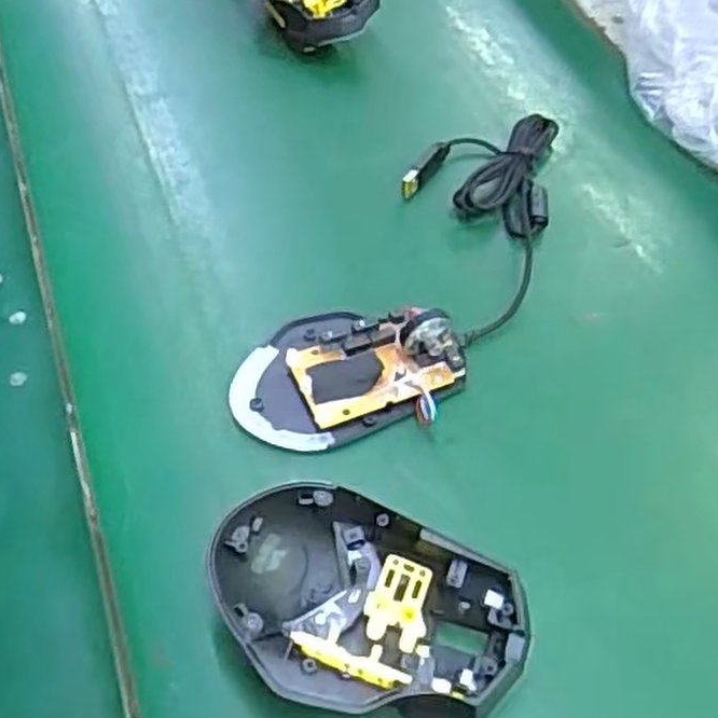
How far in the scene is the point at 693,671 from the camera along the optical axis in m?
0.332

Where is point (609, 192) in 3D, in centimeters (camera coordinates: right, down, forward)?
(15.1, -10.0, 50.6)

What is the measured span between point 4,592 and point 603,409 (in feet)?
0.908

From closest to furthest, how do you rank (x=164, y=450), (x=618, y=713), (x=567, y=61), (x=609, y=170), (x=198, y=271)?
1. (x=618, y=713)
2. (x=164, y=450)
3. (x=198, y=271)
4. (x=609, y=170)
5. (x=567, y=61)

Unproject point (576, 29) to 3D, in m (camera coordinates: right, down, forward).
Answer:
(0.157, -0.238, 0.607)

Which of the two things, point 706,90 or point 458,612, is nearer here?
point 458,612

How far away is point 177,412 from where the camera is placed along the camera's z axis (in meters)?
0.399

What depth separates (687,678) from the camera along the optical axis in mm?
331

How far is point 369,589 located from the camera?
33.4cm

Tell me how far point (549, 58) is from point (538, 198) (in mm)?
164

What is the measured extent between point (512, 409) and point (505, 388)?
0.012 m

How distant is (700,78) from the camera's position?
1.703ft

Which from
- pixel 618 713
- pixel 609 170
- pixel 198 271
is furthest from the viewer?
pixel 609 170

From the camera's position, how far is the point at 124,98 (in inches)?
21.34

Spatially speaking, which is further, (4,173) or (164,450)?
(4,173)

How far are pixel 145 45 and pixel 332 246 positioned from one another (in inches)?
9.00

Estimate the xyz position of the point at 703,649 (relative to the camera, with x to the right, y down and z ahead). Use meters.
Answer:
(0.137, 0.116, 0.336)

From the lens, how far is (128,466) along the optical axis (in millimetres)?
387

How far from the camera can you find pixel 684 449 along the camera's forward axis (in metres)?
0.394

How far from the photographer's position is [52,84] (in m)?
0.553

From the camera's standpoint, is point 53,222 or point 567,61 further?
point 567,61

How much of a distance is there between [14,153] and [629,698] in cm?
43.8

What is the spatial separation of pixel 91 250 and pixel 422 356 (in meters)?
0.191
